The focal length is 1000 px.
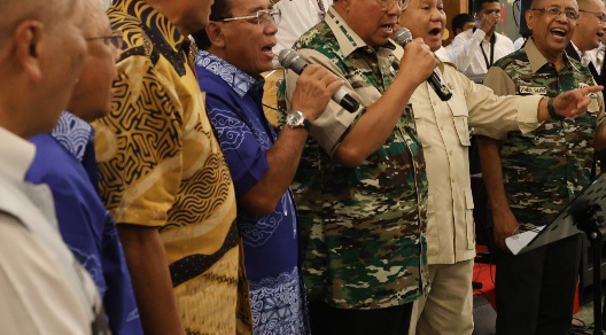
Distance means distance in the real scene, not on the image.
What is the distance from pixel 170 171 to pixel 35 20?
84 cm

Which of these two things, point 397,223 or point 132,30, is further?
point 397,223

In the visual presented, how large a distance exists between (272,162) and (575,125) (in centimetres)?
175

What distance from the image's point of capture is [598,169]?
18.7 feet

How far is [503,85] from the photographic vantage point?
3674 millimetres

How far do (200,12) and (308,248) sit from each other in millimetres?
889

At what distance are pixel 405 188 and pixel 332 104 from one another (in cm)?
31

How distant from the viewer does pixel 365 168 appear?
8.49 ft

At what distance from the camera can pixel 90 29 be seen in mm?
1286

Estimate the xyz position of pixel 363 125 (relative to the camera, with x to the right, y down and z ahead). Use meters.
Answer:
(0.15, -0.10, 2.47)

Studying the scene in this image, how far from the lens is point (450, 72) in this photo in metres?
3.32

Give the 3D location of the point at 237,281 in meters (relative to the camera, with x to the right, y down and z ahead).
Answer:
(-0.13, 0.23, 2.00)

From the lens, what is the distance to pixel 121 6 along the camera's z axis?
6.23 ft

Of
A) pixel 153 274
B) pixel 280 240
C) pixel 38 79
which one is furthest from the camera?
pixel 280 240

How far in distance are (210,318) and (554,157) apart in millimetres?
1927

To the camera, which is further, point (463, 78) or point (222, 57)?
point (463, 78)

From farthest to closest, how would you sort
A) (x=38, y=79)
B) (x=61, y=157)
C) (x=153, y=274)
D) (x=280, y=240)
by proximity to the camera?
(x=280, y=240), (x=153, y=274), (x=61, y=157), (x=38, y=79)

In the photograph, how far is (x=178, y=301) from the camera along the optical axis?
6.22ft

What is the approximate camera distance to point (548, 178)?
3507mm

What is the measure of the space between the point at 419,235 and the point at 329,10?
682mm

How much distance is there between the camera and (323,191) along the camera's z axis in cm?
262

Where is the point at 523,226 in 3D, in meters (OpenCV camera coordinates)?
(0.78, 0.21, 3.53)

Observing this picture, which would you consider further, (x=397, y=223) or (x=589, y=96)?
(x=589, y=96)
